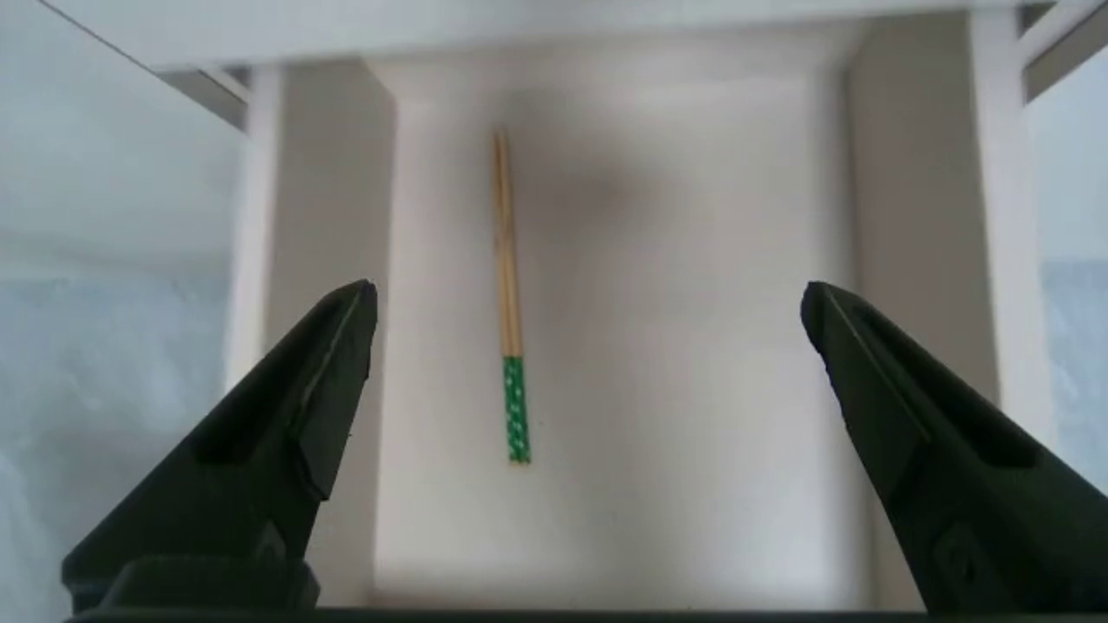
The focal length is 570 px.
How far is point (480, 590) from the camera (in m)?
0.378
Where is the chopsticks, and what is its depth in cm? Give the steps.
Location: (511, 296)
Opposite edges: (496, 132), (519, 463)
Apparent size = sqrt((519 - 496)^2 + (463 - 132)^2) = 332 px
True size: about 23.5 cm
Depth = focal length * true size / apparent size = 570 * 23.5 / 332 = 40.3 cm
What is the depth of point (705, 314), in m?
0.391
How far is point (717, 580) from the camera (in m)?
0.355
